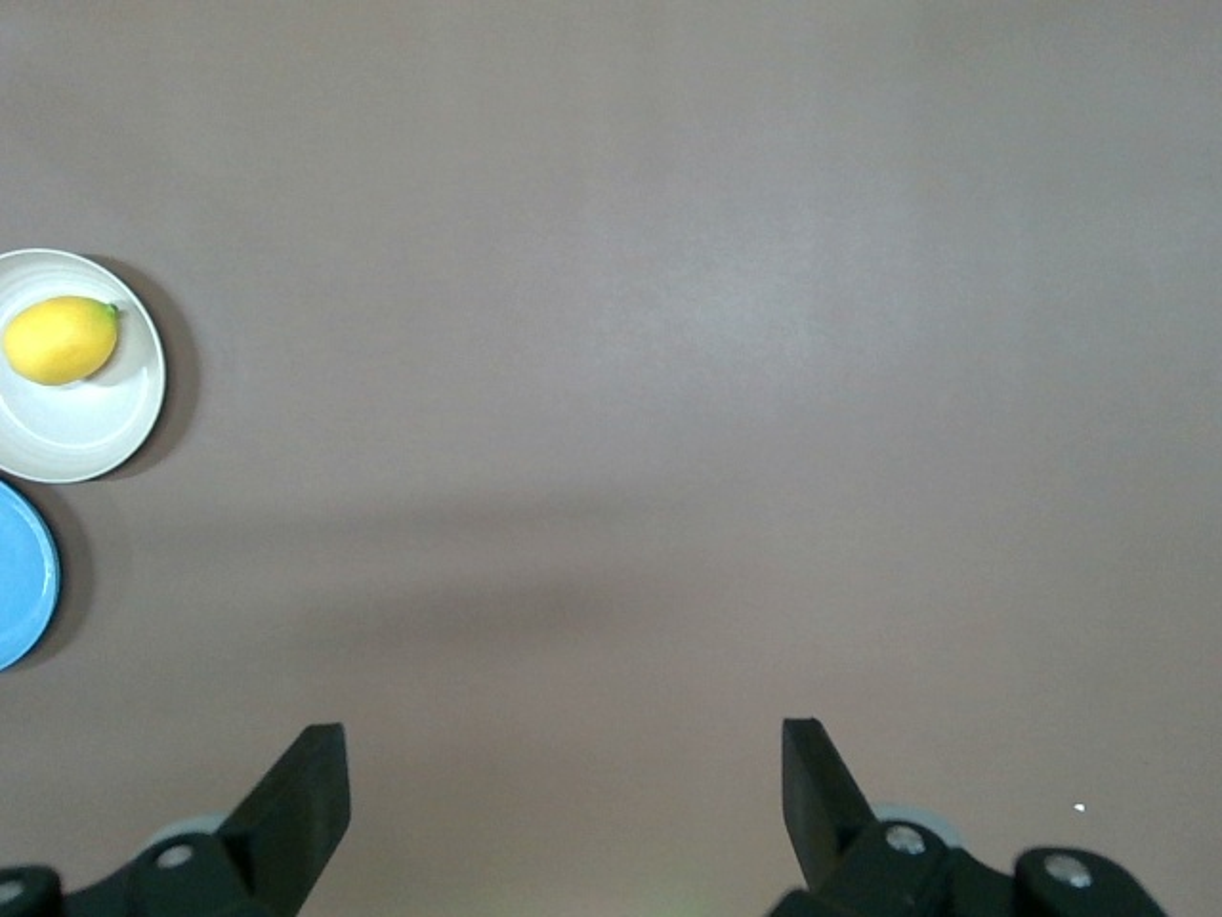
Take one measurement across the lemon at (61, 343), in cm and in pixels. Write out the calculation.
True size ≈ 7.0 cm
Opposite edges: (61, 297), (61, 383)
Size in pixels = 383 − 297 = 86 px
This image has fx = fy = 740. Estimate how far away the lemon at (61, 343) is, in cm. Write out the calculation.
Depth = focal length × true size / size in pixels = 740 × 7.0 / 86 = 60.2 cm
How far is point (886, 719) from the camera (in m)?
0.663
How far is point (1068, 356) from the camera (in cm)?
62.3
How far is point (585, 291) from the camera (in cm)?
62.9
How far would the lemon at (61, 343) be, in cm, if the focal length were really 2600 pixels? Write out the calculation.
Depth = focal length × true size / size in pixels = 2600 × 7.0 / 86 = 211.6 cm
